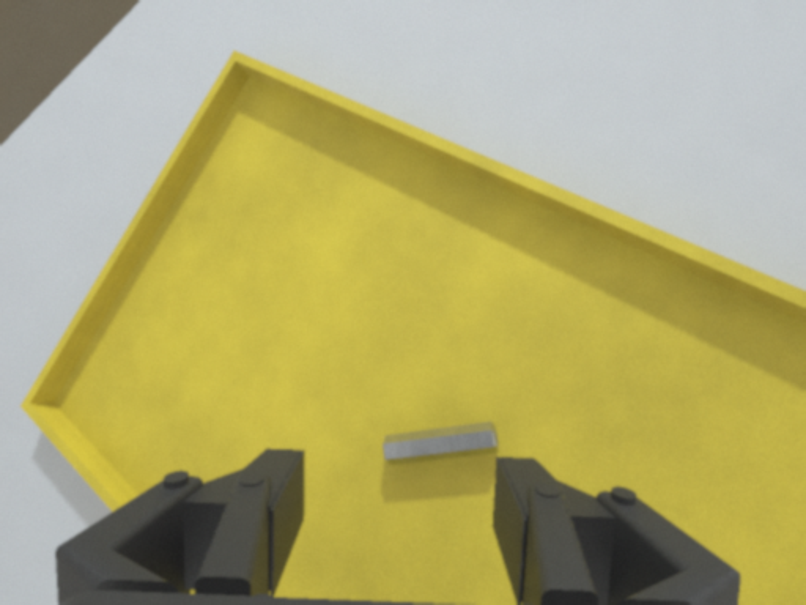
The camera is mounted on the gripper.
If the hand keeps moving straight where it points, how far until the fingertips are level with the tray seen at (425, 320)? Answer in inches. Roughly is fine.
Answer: 2
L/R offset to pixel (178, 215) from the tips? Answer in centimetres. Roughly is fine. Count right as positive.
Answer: -10
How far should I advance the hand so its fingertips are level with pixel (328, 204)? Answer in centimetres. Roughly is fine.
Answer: 7
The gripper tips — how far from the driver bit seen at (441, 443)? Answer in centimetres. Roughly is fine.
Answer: 3
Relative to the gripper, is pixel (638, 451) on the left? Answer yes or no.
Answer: no
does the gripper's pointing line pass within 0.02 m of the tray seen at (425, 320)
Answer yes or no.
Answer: no
